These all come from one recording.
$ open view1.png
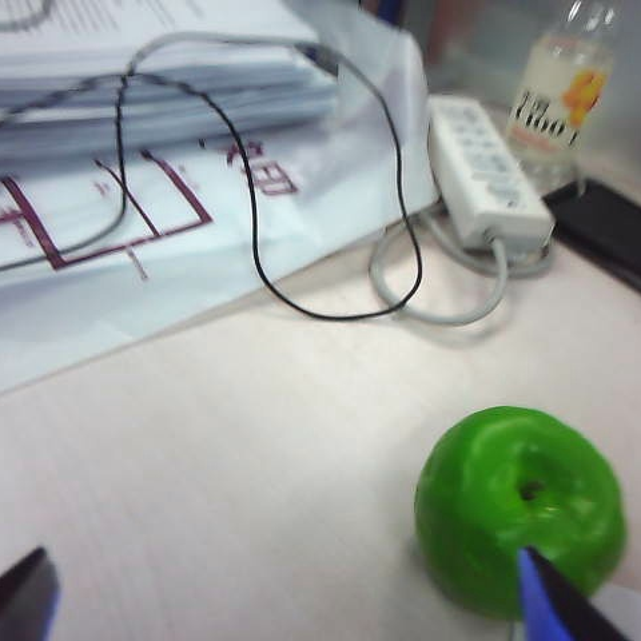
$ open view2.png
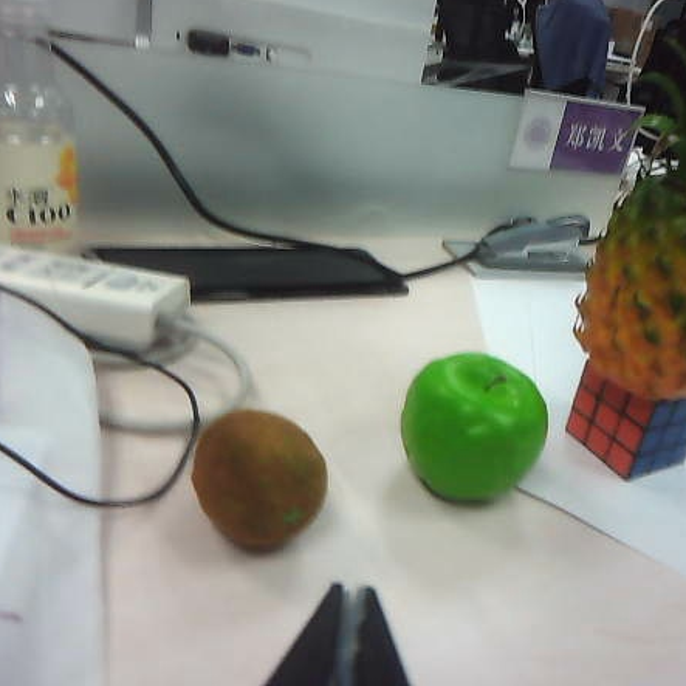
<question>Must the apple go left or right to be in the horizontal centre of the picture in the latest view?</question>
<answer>Left</answer>
